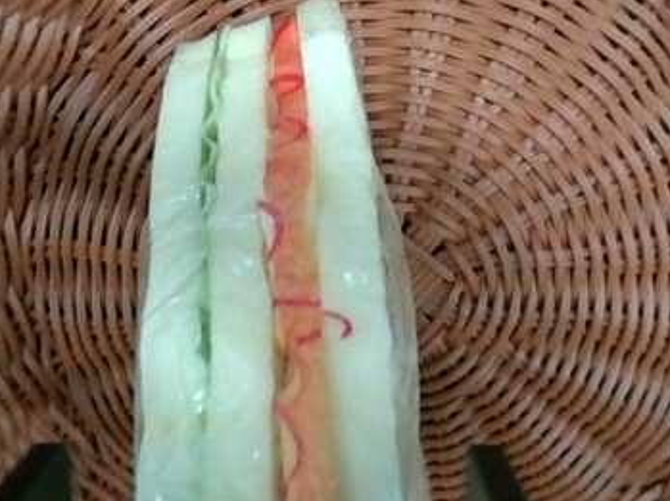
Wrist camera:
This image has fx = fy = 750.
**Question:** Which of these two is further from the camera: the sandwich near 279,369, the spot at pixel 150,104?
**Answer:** the spot at pixel 150,104

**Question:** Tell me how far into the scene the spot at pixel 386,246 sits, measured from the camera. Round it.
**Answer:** 16 centimetres

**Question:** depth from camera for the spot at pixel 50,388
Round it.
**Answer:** 24 centimetres

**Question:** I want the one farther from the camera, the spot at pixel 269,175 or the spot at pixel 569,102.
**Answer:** the spot at pixel 569,102

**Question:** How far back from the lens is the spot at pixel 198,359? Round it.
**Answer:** 15 centimetres

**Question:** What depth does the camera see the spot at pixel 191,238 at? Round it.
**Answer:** 16 centimetres

